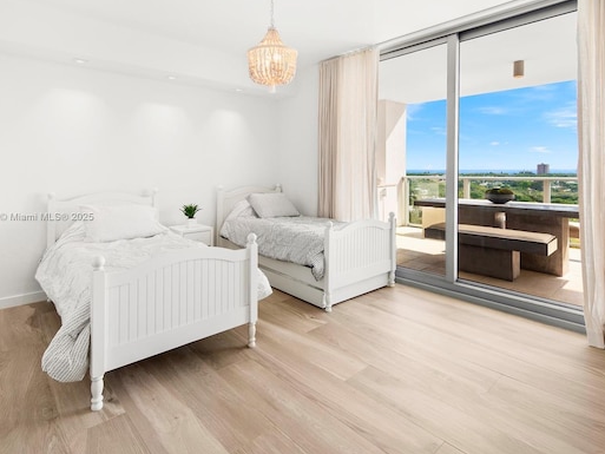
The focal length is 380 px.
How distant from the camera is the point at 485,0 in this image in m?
2.85

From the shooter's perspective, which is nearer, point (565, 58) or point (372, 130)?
point (565, 58)

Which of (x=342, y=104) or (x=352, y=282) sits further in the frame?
(x=342, y=104)

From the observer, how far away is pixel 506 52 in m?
3.28

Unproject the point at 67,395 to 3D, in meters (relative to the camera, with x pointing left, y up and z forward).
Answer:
(1.26, -0.91, 2.14)

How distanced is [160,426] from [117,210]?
2.20 m

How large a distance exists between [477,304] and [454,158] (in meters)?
1.37

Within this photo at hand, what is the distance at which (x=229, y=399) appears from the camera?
2.07 meters

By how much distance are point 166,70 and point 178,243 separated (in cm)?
184

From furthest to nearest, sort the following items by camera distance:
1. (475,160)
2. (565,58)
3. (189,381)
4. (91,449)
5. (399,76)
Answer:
(399,76), (475,160), (565,58), (189,381), (91,449)

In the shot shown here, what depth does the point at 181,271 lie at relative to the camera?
2.30 meters

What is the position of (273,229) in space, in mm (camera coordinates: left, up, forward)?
(292, -21, 3877)

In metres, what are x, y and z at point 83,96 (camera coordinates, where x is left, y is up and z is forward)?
(2.08, 1.25, 3.69)

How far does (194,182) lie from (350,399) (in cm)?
322

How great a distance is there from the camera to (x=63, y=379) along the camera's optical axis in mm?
1953

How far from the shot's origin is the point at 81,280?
2.32 m

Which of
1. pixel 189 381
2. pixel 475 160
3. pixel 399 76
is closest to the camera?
pixel 189 381

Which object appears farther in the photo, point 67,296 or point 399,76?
point 399,76

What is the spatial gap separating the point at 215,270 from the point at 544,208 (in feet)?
8.98

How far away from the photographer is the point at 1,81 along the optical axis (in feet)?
10.8

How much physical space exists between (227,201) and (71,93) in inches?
75.0

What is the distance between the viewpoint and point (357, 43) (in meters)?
3.82

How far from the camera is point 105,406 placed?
2.04 meters
